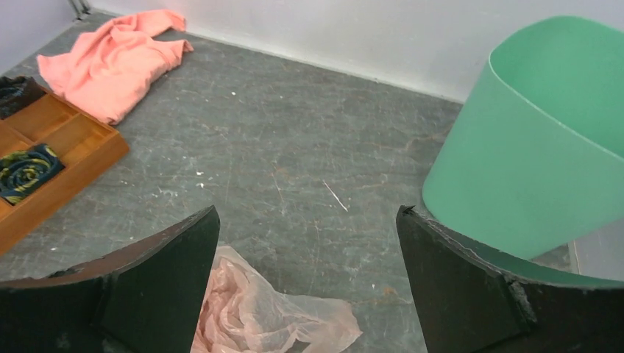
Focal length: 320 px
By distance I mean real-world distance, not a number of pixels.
Tell me the distance between the spot at (77, 70) and the spot at (112, 224). Use a full sentence.
In the real scene, the spot at (77, 70) and the spot at (112, 224) are separated by 0.355 metres, point to point.

Where in the image can you see any bag?
(257, 309)

